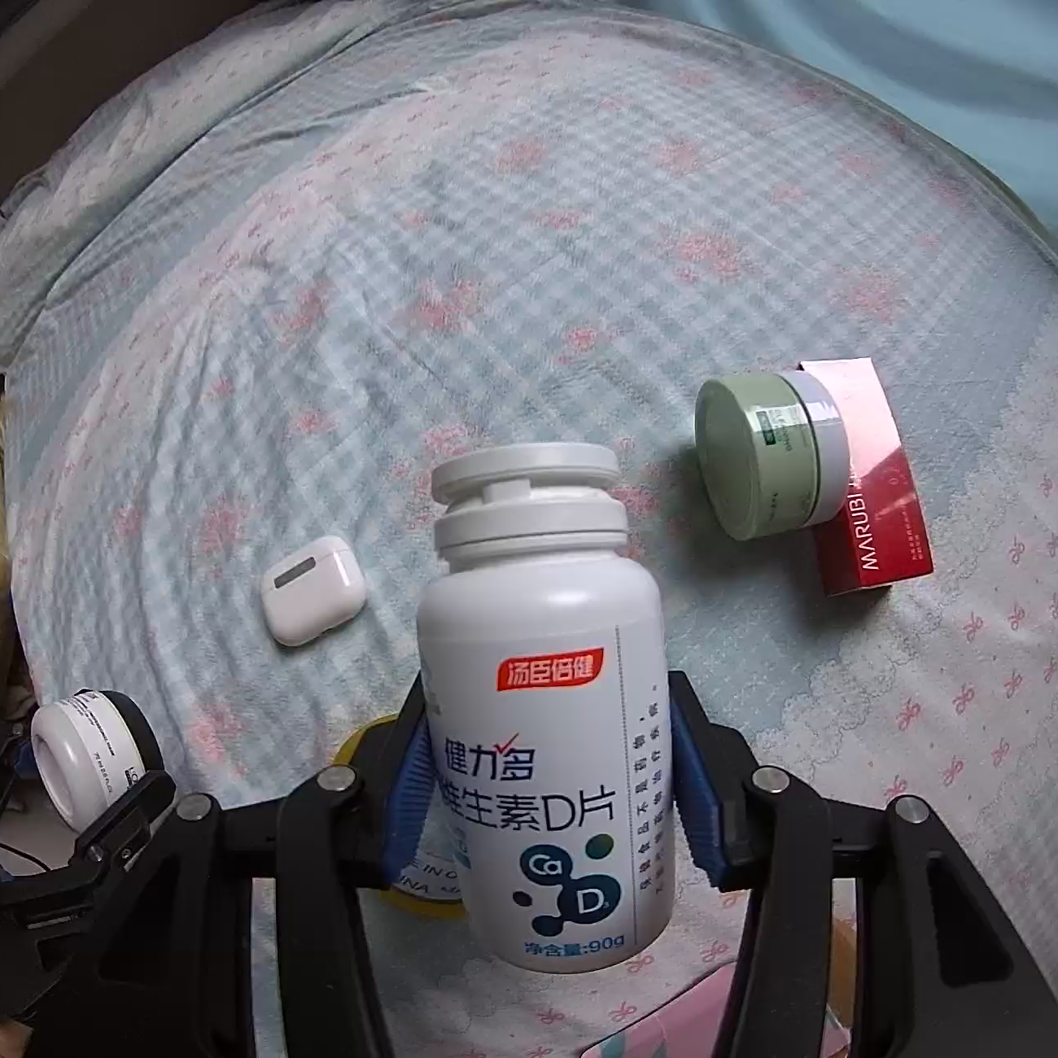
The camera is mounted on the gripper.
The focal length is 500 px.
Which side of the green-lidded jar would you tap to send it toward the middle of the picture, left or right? right
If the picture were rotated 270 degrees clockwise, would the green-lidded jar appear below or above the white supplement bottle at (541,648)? above
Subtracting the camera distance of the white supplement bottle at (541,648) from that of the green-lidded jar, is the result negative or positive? positive
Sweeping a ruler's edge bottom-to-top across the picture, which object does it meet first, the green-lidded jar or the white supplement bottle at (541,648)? the white supplement bottle
